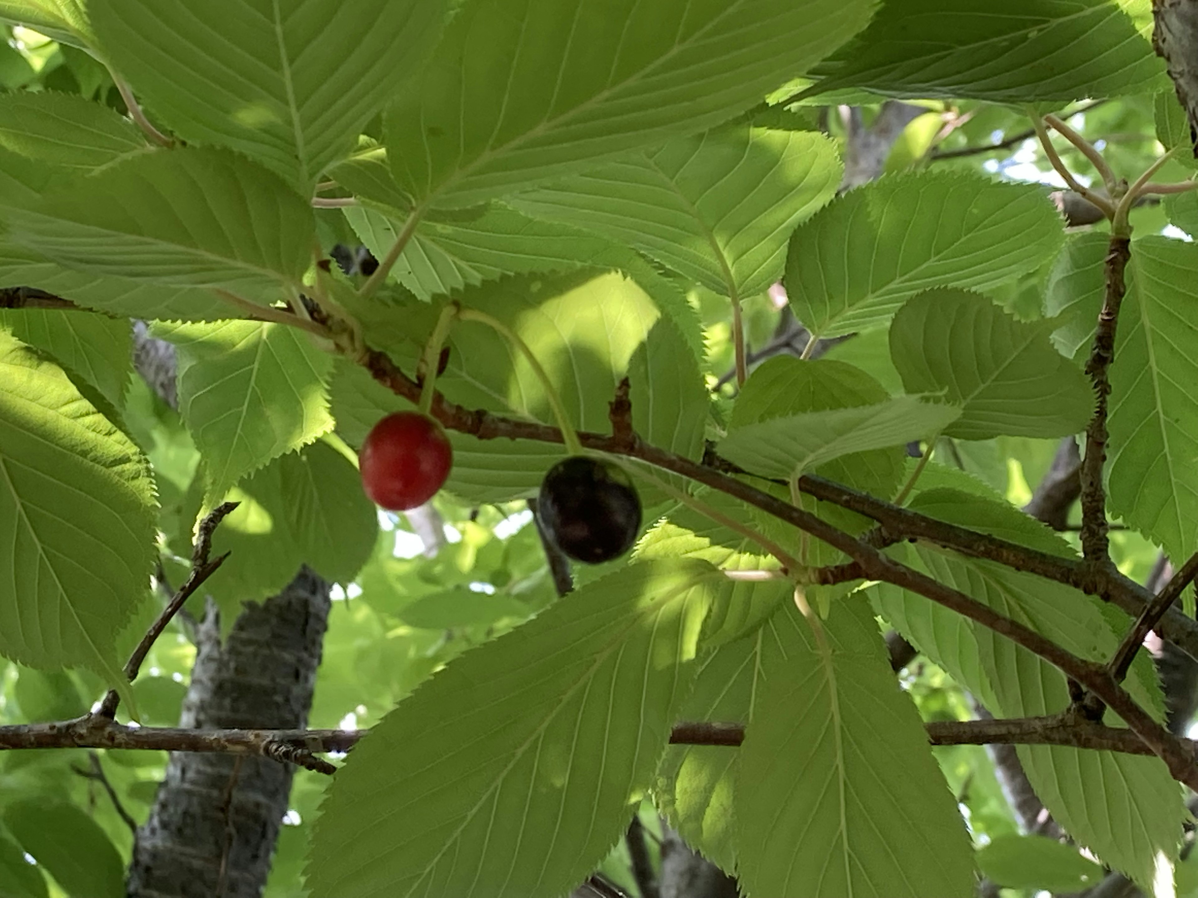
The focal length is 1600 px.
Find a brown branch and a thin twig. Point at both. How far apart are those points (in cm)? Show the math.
Brown branch: pixel (679, 735), depth ≈ 21.3 cm
Thin twig: pixel (1100, 408), depth ≈ 21.6 cm
Offset in the image plane ≈ 7.2 cm
Depth offset = 21.6 - 21.3 = 0.3 cm
Straight-line distance = √(offset in the image plane² + depth offset²) = √(7.2² + 0.3²) = 7.2 cm
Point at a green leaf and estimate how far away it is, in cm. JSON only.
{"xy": [506, 380], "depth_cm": 18.8}
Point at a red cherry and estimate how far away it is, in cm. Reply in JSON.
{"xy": [404, 461], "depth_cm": 17.2}
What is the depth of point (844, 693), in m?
0.20
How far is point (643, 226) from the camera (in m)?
0.22
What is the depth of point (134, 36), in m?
0.16
